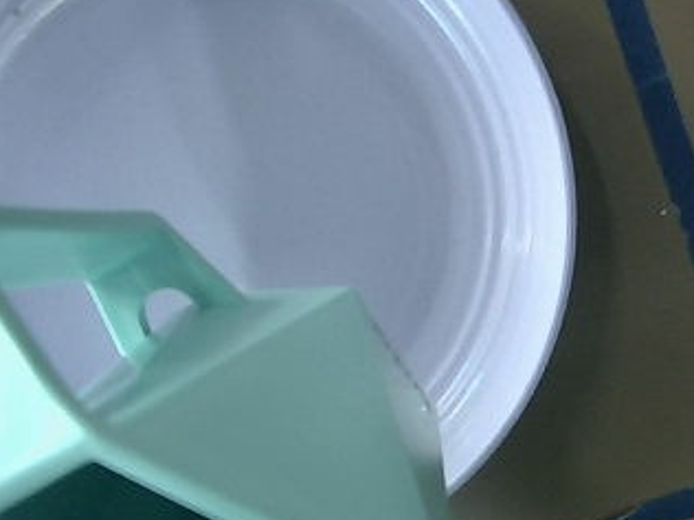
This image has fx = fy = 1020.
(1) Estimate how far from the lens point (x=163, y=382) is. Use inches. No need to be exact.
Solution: Approx. 5 inches.
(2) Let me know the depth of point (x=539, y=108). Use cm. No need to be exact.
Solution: Approx. 26 centimetres.
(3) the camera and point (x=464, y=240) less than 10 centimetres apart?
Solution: Nope.
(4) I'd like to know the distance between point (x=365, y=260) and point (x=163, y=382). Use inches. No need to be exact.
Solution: Approx. 6 inches.
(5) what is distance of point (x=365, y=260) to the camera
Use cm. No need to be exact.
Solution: Approx. 29 centimetres.
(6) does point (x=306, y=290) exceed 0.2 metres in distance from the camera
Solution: Yep.
